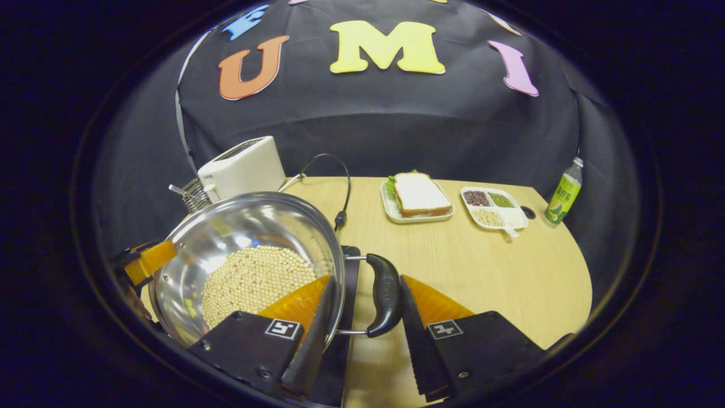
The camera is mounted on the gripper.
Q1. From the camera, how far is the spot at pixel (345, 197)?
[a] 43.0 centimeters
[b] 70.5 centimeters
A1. [a]

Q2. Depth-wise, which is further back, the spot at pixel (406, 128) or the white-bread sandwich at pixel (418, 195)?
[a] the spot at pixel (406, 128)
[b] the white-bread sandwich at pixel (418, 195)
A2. [a]

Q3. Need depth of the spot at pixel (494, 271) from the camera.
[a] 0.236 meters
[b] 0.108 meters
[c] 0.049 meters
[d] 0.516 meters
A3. [a]

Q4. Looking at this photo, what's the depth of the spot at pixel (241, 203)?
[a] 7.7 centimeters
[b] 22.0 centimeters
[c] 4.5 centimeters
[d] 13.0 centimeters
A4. [b]

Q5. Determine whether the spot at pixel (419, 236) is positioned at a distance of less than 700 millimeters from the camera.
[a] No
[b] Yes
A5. [b]

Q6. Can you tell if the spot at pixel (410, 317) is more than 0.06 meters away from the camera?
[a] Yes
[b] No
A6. [a]

